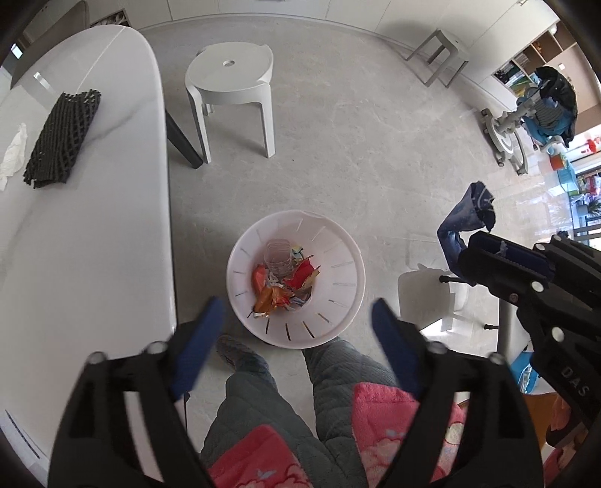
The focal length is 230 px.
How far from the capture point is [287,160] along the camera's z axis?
0.992m

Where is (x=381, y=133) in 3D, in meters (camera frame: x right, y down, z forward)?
(0.460, -0.605, 1.087)

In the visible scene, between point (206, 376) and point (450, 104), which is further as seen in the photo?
point (450, 104)

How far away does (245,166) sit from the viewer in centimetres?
96.1

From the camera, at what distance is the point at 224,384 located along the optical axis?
0.840 meters

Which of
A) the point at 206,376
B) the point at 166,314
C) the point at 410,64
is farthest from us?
the point at 410,64

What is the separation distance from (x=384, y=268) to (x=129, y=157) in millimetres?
1032

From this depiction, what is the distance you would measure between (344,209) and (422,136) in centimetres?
74.8

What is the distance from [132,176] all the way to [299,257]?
485mm

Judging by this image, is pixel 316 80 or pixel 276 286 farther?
pixel 316 80

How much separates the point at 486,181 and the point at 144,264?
190.1 centimetres

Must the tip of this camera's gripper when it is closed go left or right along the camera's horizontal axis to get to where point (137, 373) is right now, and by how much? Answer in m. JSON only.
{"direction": "left", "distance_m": 0.056}

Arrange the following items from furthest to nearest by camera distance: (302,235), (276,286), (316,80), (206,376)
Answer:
(316,80) → (206,376) → (276,286) → (302,235)

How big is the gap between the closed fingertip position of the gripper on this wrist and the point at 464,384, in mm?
98

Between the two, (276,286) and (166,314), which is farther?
(276,286)

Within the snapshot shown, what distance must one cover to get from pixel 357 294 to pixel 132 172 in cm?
41.3

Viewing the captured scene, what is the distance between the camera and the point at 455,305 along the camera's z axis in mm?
1069

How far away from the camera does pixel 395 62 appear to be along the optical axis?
119.9 cm

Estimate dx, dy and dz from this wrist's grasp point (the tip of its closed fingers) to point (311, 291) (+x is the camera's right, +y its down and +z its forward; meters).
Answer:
(0.042, 0.092, 0.495)

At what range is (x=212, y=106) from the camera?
946mm

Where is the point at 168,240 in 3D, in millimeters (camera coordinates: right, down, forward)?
(-108, -4, 174)

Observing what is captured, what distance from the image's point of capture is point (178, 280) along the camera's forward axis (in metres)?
0.870

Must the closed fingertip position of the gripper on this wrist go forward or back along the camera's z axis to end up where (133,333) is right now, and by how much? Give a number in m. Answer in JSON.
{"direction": "forward", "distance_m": 0.028}

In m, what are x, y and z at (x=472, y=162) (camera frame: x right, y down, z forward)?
(1.239, -0.580, 1.199)

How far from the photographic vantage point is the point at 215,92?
1.740ft

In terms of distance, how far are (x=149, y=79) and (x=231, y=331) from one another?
0.895 metres

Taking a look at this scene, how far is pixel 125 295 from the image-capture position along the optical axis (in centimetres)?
16.1
